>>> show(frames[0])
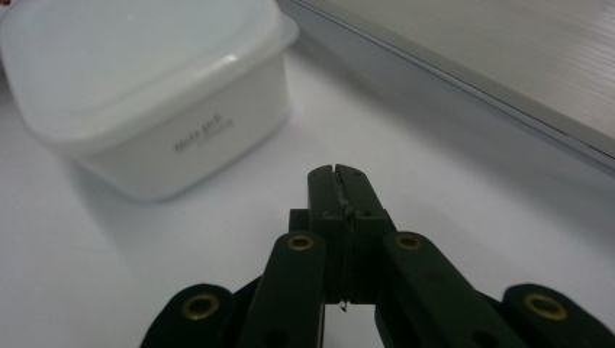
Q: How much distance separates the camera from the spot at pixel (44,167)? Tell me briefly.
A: The camera sees the spot at pixel (44,167) at a depth of 187 millimetres.
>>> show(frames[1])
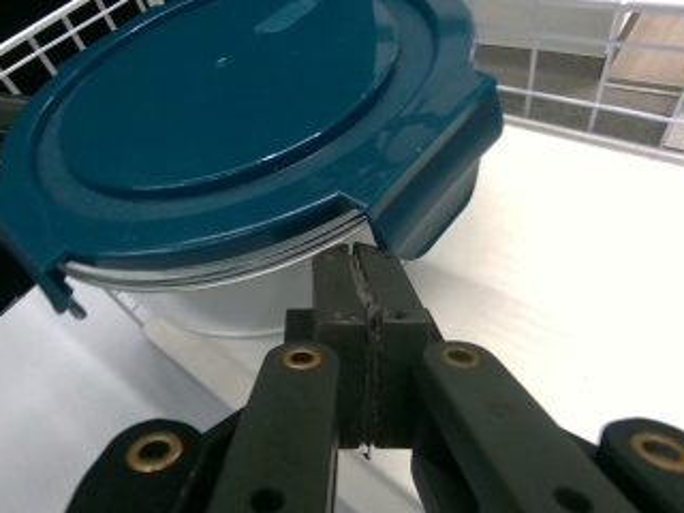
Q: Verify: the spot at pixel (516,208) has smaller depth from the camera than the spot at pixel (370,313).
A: No
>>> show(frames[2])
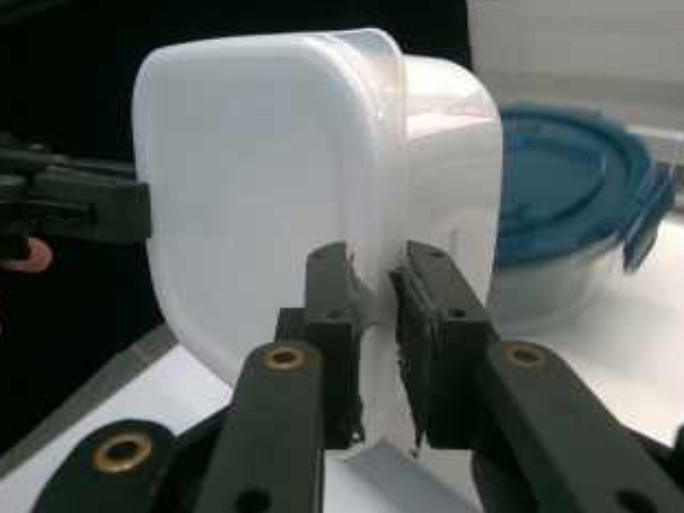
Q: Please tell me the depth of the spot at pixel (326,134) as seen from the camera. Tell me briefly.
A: From the viewpoint of this photo, the spot at pixel (326,134) is 120 millimetres away.
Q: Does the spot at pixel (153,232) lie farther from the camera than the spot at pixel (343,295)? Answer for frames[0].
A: Yes
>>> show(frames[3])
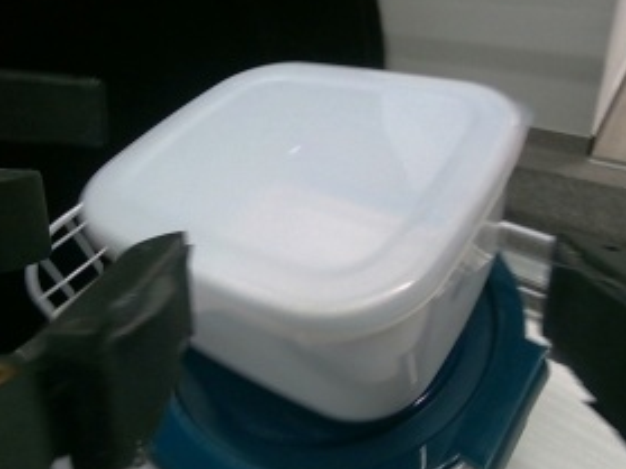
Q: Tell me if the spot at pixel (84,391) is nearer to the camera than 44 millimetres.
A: No
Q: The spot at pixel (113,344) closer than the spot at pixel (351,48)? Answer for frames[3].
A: Yes
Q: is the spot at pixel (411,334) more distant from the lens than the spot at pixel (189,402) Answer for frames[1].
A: No
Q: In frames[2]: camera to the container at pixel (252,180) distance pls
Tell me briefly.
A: The container at pixel (252,180) sits 162 millimetres from the camera.
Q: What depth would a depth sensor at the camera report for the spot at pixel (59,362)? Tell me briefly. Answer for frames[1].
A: The estimated depth of the spot at pixel (59,362) from the camera is 417 millimetres.
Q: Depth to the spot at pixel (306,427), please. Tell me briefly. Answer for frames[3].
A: Looking through the camera, the spot at pixel (306,427) is about 161 millimetres away.
